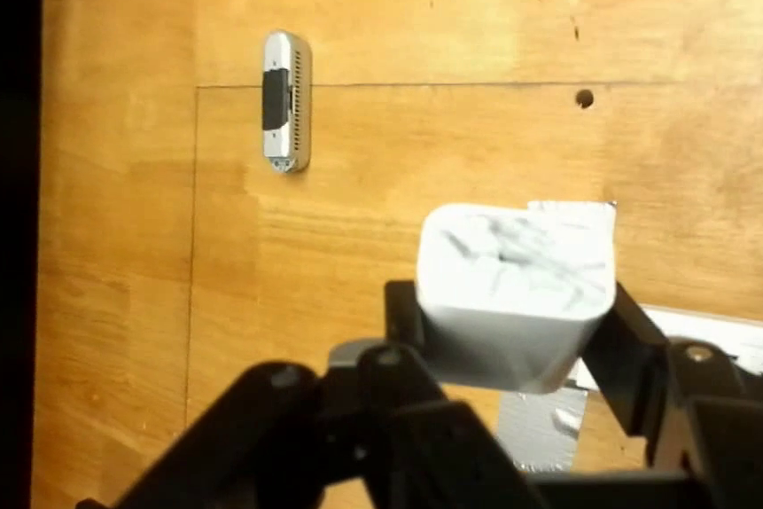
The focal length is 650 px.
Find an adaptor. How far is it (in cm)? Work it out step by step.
Position in the image: (516, 271)
Edge pixels: (416, 297), (613, 297)
Span in pixels = 613 - 416 = 197 px
Real span ≈ 4.3 cm
Depth = focal length * real span / span in pixels = 650 * 4.3 / 197 = 14.2 cm
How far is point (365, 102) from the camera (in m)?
0.410
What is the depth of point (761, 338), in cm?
27.7
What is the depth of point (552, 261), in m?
0.147
